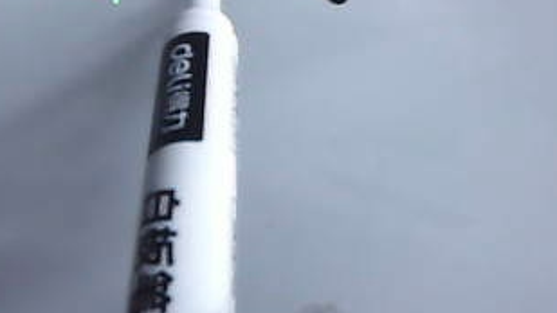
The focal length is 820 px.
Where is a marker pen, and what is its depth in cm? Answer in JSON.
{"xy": [182, 261], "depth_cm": 10.8}
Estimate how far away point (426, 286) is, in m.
0.183
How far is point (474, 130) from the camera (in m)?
0.168
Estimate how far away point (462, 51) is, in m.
0.165
